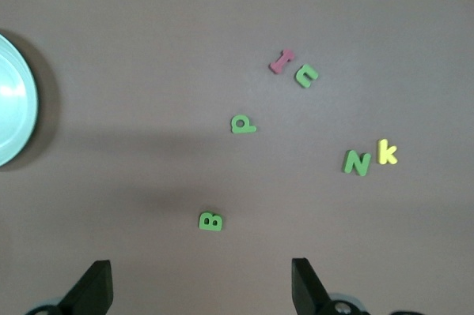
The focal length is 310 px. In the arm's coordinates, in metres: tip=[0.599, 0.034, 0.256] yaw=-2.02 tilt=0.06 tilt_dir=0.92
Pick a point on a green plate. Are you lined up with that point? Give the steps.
Green plate: at (1, 87)
Spot straight below the gripper: (223, 175)
Error right in the image ≈ -0.302 m
Error up in the image ≈ 0.124 m
Image right, in the arm's axes = (cos(yaw), sin(yaw)) = (cos(-2.02), sin(-2.02)) = (-0.434, -0.901)
Image up, in the arm's axes = (-sin(yaw), cos(yaw)) = (0.901, -0.434)
Move = error right × image right + error up × image up = -0.302 × (-0.434, -0.901) + 0.124 × (0.901, -0.434) = (0.243, 0.218) m
New position = tip + move = (0.599, 0.034) + (0.243, 0.218) = (0.842, 0.252) m
Distance to move = √(0.243² + 0.218²) = 0.326 m
Lined up (within 0.02 m)? 0.326 ≥ 0.02, so no
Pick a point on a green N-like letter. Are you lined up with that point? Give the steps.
Green N-like letter: at (351, 160)
Spot straight below the gripper: (223, 175)
Error right in the image ≈ 0.172 m
Error up in the image ≈ 0.021 m
Image right, in the arm's axes = (cos(yaw), sin(yaw)) = (cos(-2.02), sin(-2.02)) = (-0.434, -0.901)
Image up, in the arm's axes = (-sin(yaw), cos(yaw)) = (0.901, -0.434)
Move = error right × image right + error up × image up = 0.172 × (-0.434, -0.901) + 0.021 × (0.901, -0.434) = (-0.056, -0.164) m
New position = tip + move = (0.599, 0.034) + (-0.056, -0.164) = (0.543, -0.130) m
Distance to move = √((-0.056)² + (-0.164)²) = 0.173 m
Lined up (within 0.02 m)? 0.173 ≥ 0.02, so no
